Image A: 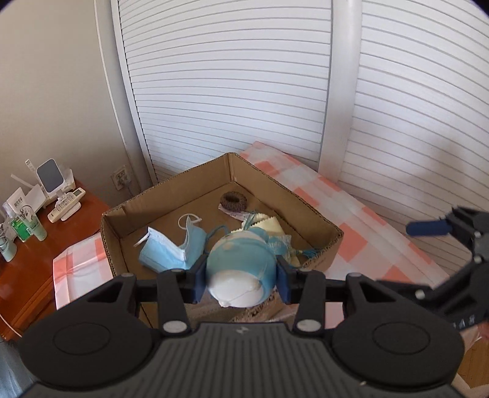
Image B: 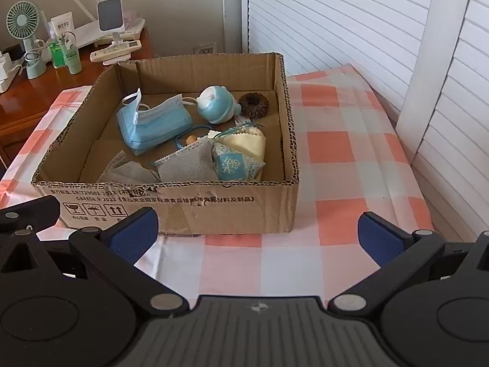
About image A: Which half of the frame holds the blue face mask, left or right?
left

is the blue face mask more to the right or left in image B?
left

